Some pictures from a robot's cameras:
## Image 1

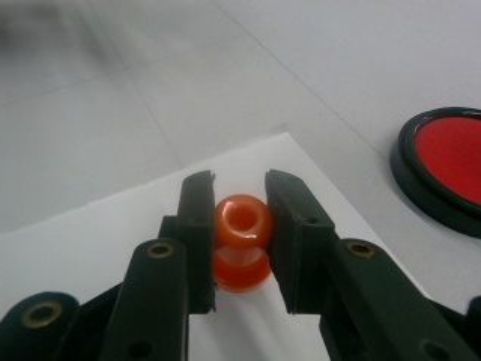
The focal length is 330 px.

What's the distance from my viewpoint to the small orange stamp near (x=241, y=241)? ~3.2 inches
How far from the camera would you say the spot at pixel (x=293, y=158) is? ~6.6 inches
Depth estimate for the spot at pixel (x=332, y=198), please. ~6.0 inches
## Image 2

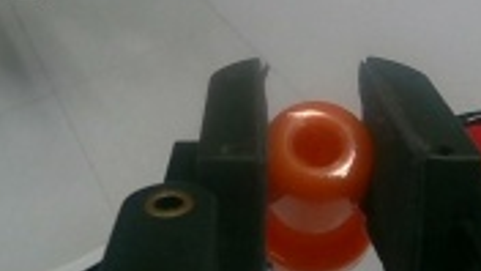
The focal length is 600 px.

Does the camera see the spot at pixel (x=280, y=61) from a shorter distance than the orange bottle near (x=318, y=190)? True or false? false
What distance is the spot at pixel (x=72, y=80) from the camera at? ~11.3 inches
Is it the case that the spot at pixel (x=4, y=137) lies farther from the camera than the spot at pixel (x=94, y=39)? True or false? false
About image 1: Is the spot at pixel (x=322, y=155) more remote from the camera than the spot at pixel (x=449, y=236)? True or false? true
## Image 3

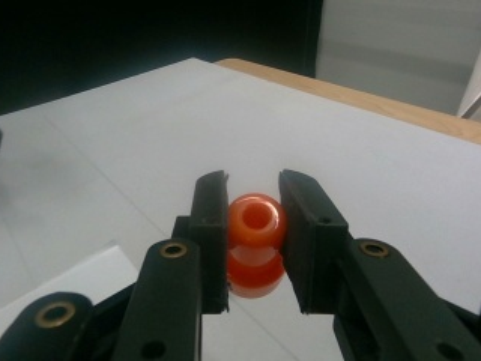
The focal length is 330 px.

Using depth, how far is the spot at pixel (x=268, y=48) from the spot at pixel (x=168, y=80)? ~29.4 inches
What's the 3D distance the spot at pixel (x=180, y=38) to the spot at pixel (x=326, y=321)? ~30.5 inches
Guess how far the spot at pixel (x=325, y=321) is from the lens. ~7.6 inches
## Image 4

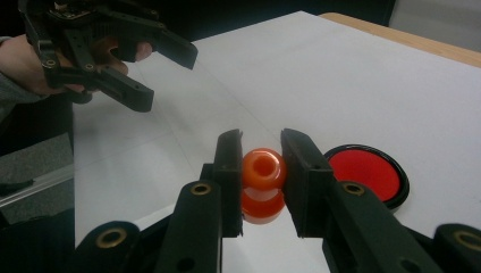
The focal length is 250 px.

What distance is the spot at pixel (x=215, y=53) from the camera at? ~17.3 inches
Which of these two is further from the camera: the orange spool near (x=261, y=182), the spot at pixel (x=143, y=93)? the spot at pixel (x=143, y=93)
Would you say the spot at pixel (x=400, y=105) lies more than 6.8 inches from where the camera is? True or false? true
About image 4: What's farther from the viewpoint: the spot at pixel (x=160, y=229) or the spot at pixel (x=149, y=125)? the spot at pixel (x=149, y=125)
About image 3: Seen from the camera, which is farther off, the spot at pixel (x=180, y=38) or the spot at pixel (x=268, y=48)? the spot at pixel (x=268, y=48)
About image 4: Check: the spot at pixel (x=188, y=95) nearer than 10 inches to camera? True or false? false
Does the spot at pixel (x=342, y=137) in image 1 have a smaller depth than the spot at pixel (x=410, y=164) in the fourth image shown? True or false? true
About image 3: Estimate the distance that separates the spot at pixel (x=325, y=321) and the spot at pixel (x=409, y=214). ~4.8 inches
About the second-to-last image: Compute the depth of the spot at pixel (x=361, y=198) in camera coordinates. ~11.0 inches
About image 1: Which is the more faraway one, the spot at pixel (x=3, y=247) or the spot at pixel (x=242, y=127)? the spot at pixel (x=242, y=127)
